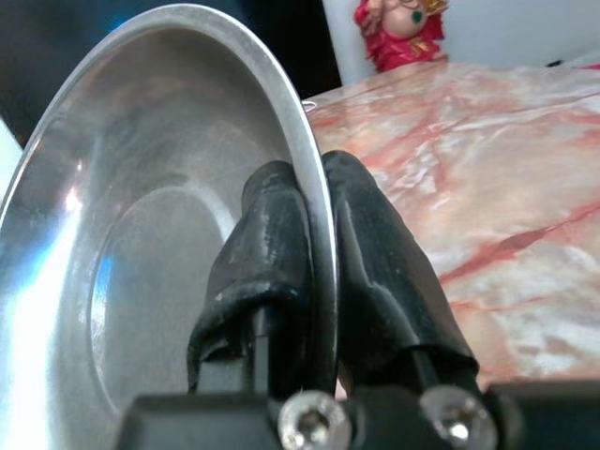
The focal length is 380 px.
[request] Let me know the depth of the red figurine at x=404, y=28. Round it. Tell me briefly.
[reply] Approximately 39 inches.
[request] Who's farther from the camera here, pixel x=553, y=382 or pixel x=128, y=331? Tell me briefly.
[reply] pixel x=128, y=331
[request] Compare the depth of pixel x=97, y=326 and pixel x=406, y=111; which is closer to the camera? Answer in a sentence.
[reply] It's pixel x=97, y=326.
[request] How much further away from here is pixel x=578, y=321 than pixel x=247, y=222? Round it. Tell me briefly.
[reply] Around 6 inches deeper.
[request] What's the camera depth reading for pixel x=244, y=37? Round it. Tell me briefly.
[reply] Roughly 4 inches from the viewpoint.
